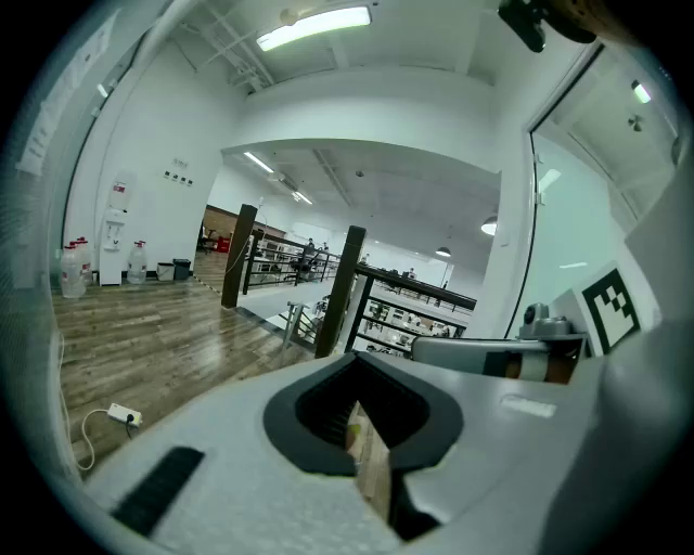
Taking 2 meters as the threshold, is pixel 347,287 beyond it from the camera? Answer: Nope
How far is pixel 341,138 from where the picture was taken? Answer: 1.37 meters
What's the straight distance from pixel 347,287 over to pixel 208,215? Answer: 5.47 meters
Depth to pixel 218,262, please. Answer: 3.57 meters
Find the depth of pixel 354,280. Answer: 1.40 meters
How far does the camera sit from pixel 432,241? Answer: 5.45 meters
Looking at this photo, is pixel 358,302 or pixel 208,215 farther from where the picture was taken? Answer: Pixel 208,215
